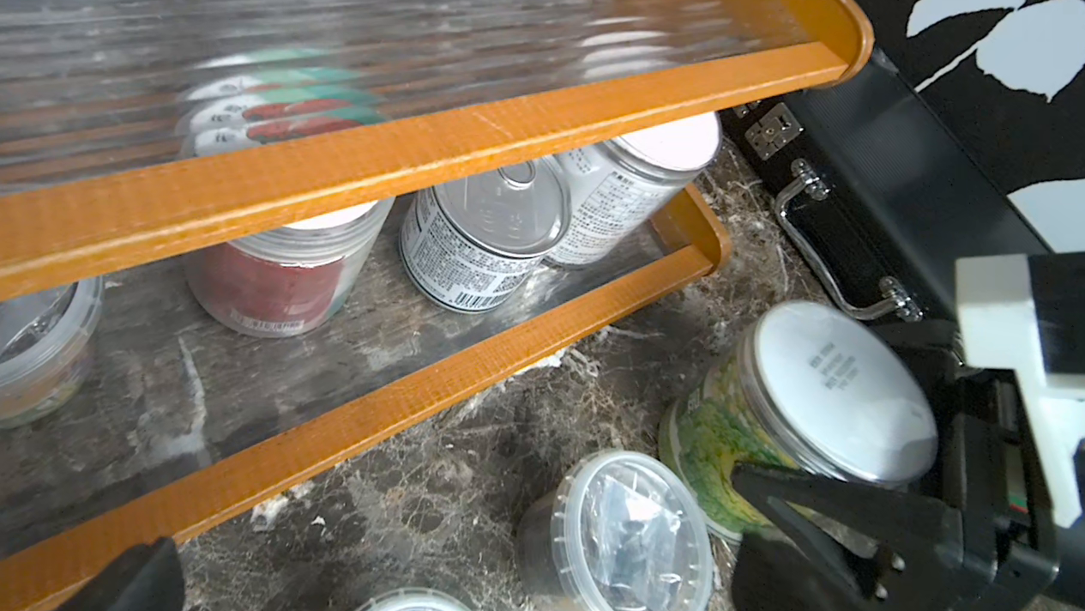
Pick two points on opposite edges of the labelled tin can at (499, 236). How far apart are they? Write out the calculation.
True size: about 8.7 cm
Opposite edges: (404, 263), (569, 218)
Apparent size = sqrt((569 - 404)^2 + (263 - 218)^2) = 171 px
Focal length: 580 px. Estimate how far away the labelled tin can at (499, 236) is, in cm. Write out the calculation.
Distance from the camera = focal length * true size / apparent size = 580 * 8.7 / 171 = 29.5 cm
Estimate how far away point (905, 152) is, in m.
0.483
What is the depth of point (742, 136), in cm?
50.1
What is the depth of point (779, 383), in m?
0.255
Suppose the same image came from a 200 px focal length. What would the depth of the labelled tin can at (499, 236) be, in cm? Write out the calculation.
Distance from the camera = focal length * true size / apparent size = 200 * 8.7 / 171 = 10.2 cm
